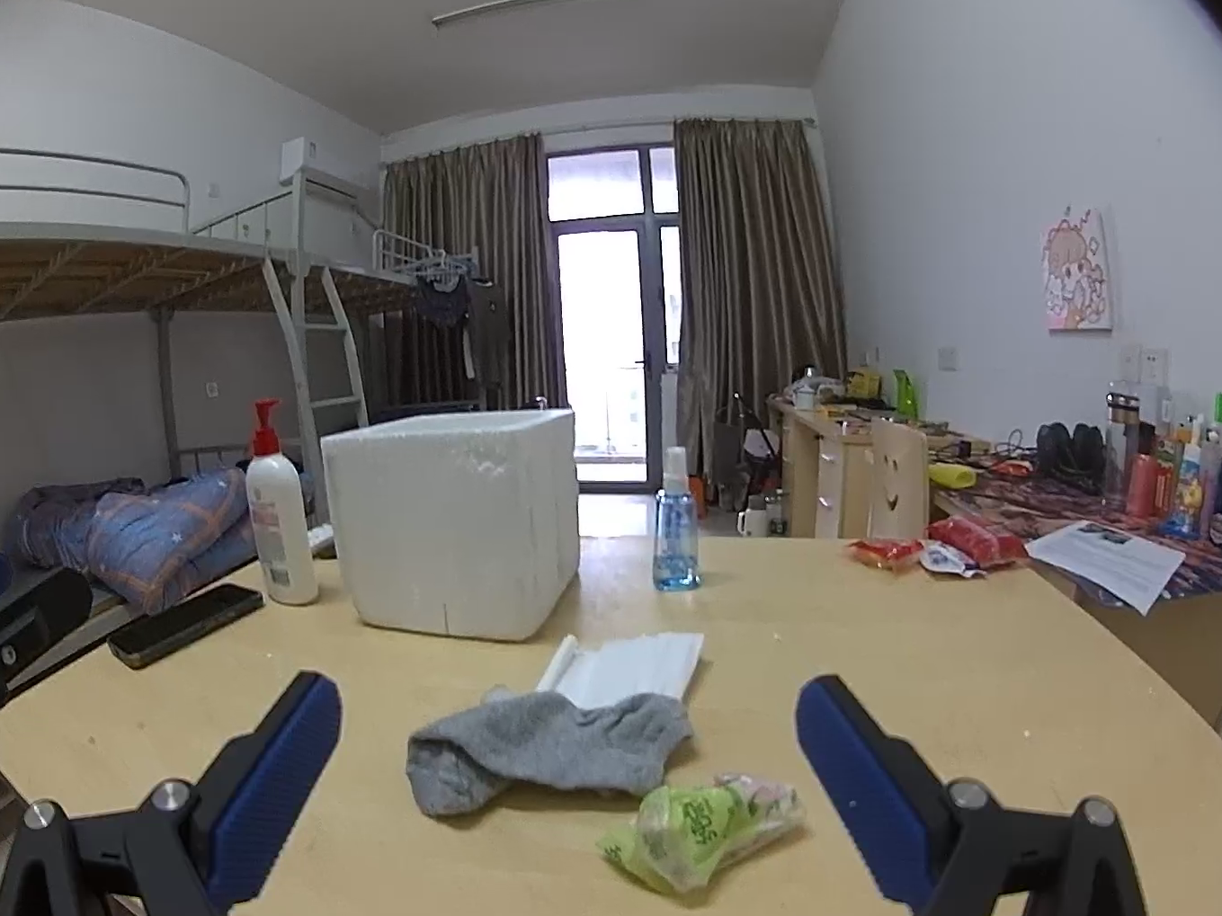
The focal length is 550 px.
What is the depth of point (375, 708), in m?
0.326
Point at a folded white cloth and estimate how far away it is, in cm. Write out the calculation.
Position in the image: (629, 668)
Opposite edges: (544, 673), (695, 669)
Span in pixels = sqrt((695 - 544)**2 + (673 - 669)**2) = 151 px
Actual span ~ 9.7 cm
Distance from the camera = focal length * actual span / span in pixels = 550 * 9.7 / 151 = 35.3 cm
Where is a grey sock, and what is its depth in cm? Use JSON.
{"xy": [547, 751], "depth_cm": 26.0}
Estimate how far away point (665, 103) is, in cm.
310.2
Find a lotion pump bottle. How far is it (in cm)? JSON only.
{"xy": [277, 529], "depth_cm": 46.2}
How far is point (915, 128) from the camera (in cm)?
150.5
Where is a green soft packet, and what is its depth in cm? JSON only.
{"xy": [699, 824], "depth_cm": 18.7}
